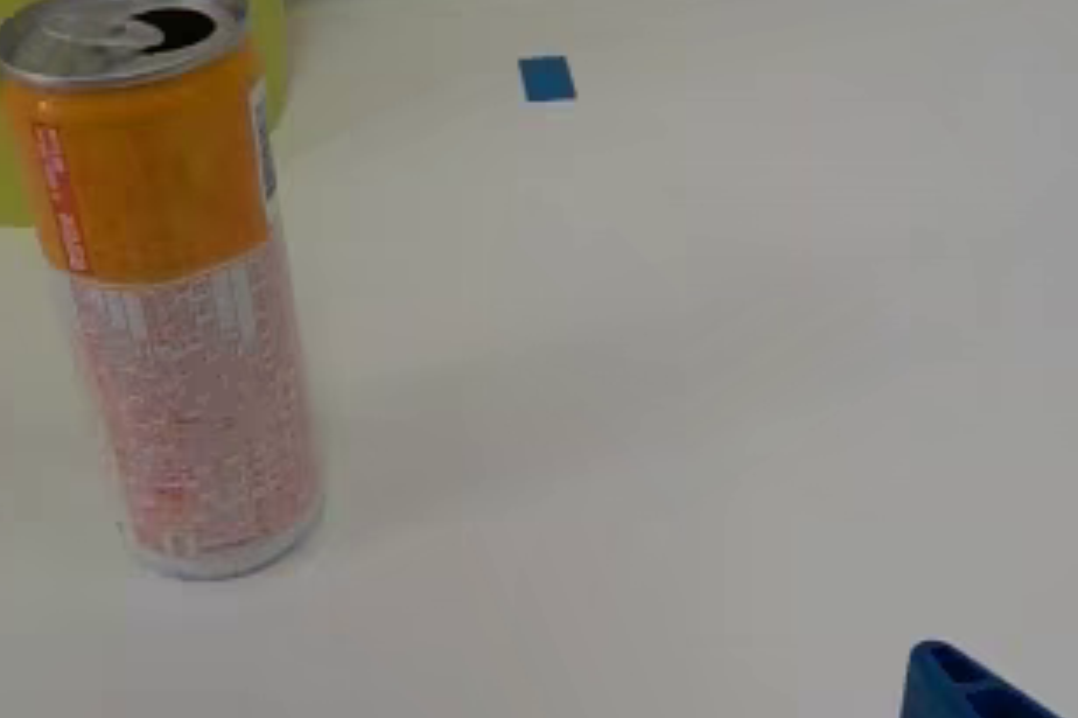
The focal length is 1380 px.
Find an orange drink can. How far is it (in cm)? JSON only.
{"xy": [145, 152], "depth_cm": 25.7}
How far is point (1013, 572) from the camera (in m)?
0.310
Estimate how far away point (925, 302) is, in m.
0.398
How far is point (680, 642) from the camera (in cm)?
30.1
